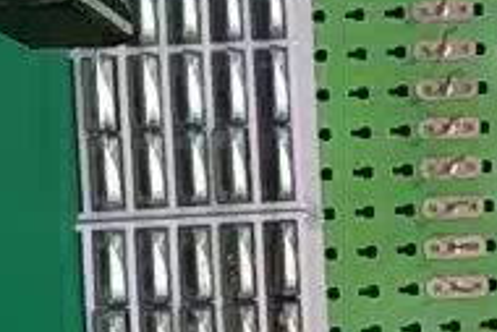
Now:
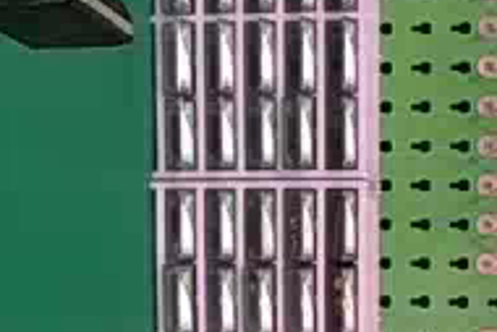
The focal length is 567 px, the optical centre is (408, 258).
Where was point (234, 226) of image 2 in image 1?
[167, 265]
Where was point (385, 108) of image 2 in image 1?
[324, 136]
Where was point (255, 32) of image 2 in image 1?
[180, 64]
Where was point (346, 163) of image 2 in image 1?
[283, 194]
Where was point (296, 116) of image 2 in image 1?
[228, 148]
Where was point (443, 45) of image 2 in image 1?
[380, 70]
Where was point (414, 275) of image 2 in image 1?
[364, 304]
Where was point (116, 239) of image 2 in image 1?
[38, 287]
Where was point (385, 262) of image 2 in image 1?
[333, 293]
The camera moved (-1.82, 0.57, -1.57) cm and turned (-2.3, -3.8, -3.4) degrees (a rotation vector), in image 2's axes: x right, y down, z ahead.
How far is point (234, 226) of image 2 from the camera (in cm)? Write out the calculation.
Same point in image 1: (167, 265)
Lens distortion: small
Corrected for the turn = (167, 265) rotated by (2.3, 3.8, 3.4) degrees = (211, 229)
Disparity in x = 211 - 234 = -23 px
Pixels from centre = 211 - 408 = -197 px
Depth = (focal length * move right - pixels from centre * move ahead) / disparity = (567 * (-1.82) - (-197) * (-1.57)) / (-23) = (-1031.94 - 309.29) / (-23) = -1341.23 / (-23) = 58.3 cm
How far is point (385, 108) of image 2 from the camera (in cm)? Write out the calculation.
Same point in image 1: (324, 136)
Lens distortion: small
Corrected for the turn = (324, 136) rotated by (2.3, 3.8, 3.4) degrees = (370, 109)
Disparity in x = 370 - 385 = -15 px
Pixels from centre = 370 - 408 = -38 px
Depth = (focal length * move right - pixels from centre * move ahead) / disparity = (567 * (-1.82) - (-38) * (-1.57)) / (-15) = (-1031.94 - 59.66) / (-15) = -1091.6 / (-15) = 72.8 cm
